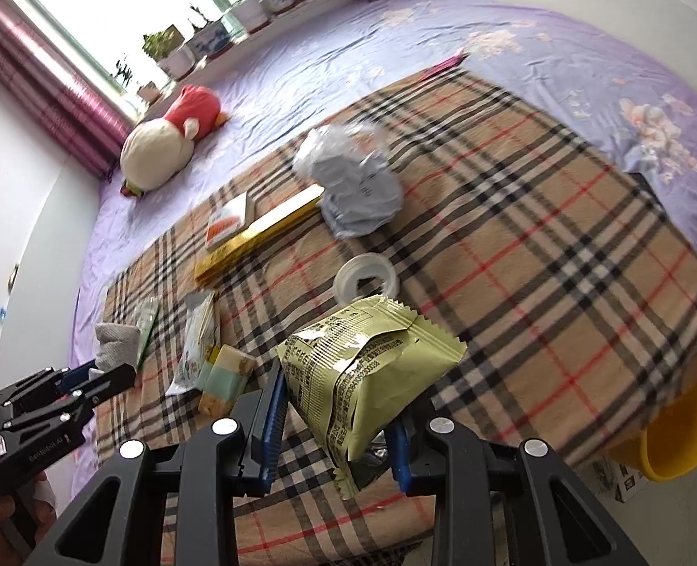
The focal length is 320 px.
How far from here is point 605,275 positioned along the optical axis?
0.149 m

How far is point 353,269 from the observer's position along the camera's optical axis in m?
0.222

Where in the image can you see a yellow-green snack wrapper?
(363,360)

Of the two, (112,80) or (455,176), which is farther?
(112,80)

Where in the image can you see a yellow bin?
(679, 432)

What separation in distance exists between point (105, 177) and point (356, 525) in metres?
1.928

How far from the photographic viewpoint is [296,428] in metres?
0.184

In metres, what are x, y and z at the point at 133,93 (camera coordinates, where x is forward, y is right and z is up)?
(1.279, -1.220, 1.099)

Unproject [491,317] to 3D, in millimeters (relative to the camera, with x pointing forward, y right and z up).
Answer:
(171, 83, -20)

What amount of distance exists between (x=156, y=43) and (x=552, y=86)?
178.9cm

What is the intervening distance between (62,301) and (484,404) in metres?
1.344

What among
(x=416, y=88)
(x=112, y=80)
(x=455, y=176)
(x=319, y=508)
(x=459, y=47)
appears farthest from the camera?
(x=112, y=80)

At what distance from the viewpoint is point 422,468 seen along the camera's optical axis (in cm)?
6.3

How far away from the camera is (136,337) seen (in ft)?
0.646

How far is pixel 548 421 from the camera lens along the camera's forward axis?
0.131 metres

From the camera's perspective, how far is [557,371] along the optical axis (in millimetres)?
141

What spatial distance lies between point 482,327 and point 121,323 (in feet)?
1.322

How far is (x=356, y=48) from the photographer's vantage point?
100.9 centimetres

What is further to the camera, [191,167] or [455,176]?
[191,167]
